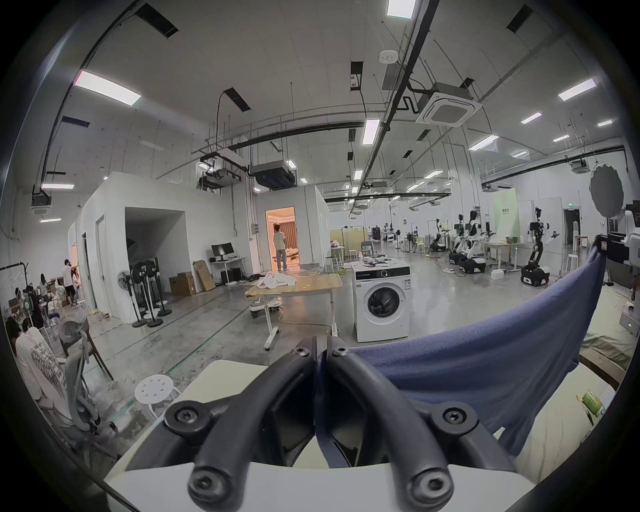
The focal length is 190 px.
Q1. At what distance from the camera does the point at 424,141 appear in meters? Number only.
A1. 6.71

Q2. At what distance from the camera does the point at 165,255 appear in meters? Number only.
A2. 4.51

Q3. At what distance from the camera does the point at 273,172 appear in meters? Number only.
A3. 5.32

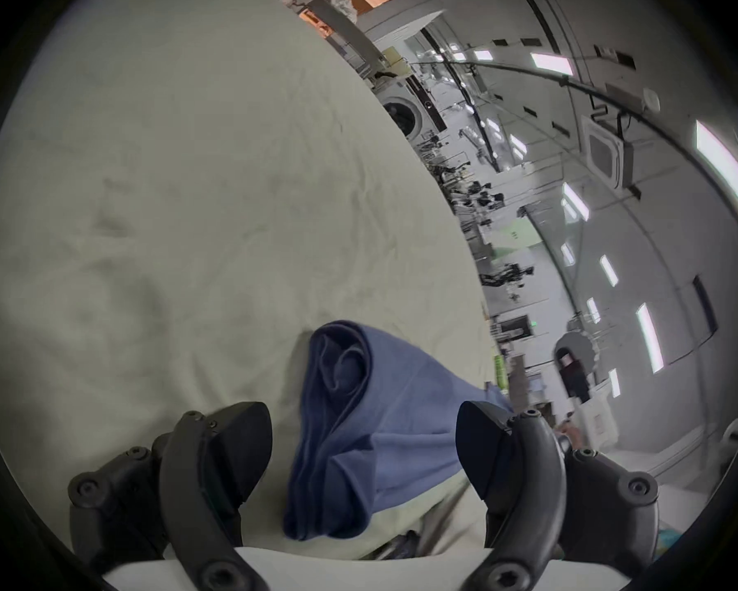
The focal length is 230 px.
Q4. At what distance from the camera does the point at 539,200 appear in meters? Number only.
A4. 6.04

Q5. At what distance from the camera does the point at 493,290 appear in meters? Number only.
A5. 5.10

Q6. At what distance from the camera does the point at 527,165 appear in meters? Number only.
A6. 5.54

